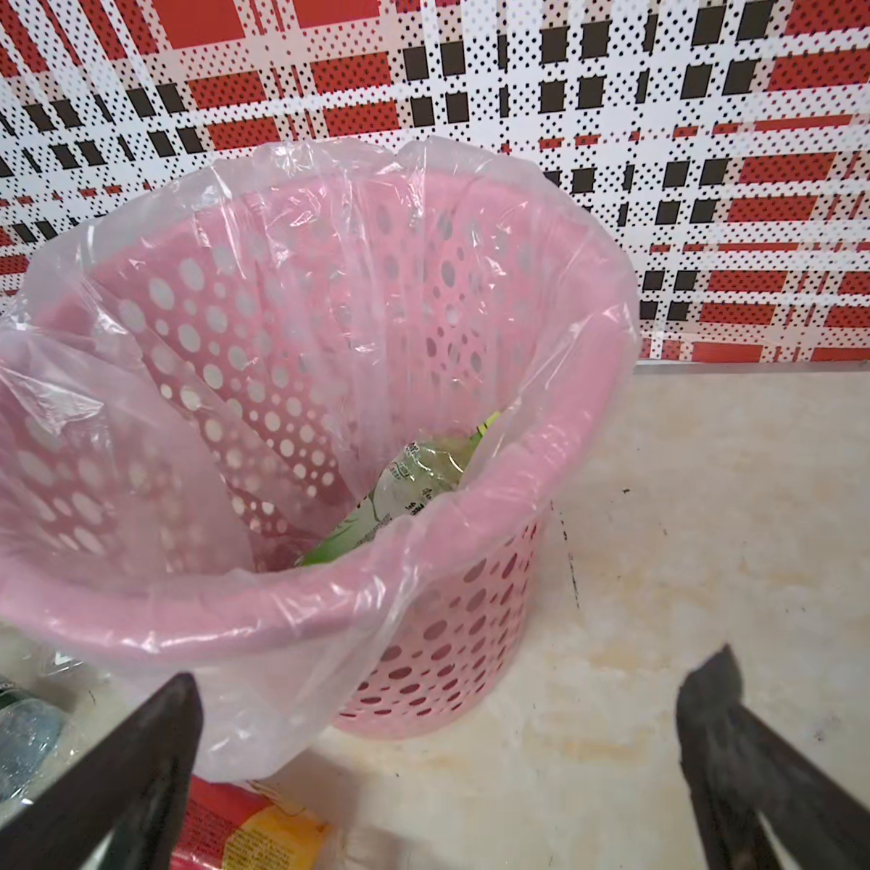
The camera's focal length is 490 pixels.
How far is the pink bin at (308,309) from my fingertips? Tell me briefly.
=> Right now, the pink bin at (308,309) is 10.8 in from the gripper tips.
